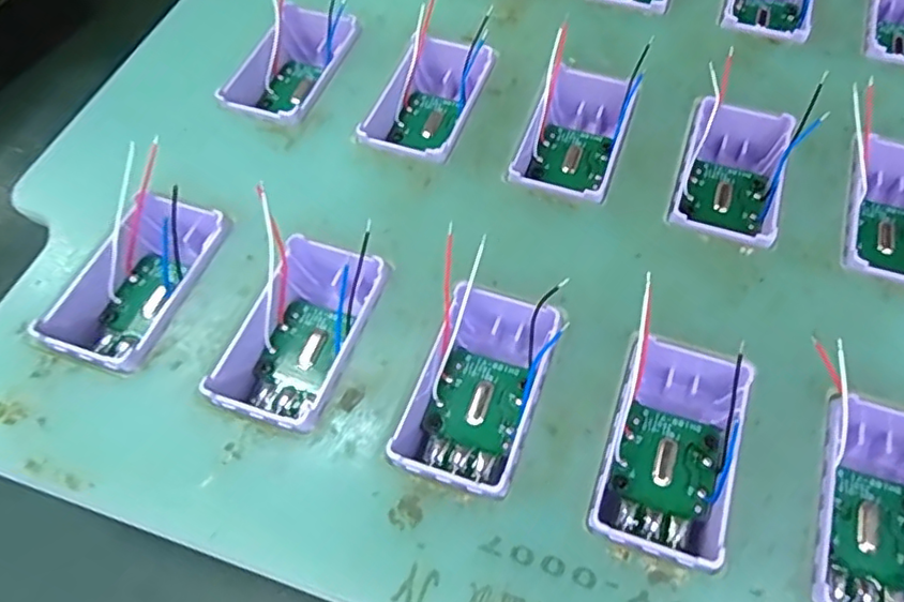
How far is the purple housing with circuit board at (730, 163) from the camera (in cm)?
12.4
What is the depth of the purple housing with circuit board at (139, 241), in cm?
11.3
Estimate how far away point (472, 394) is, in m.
0.099
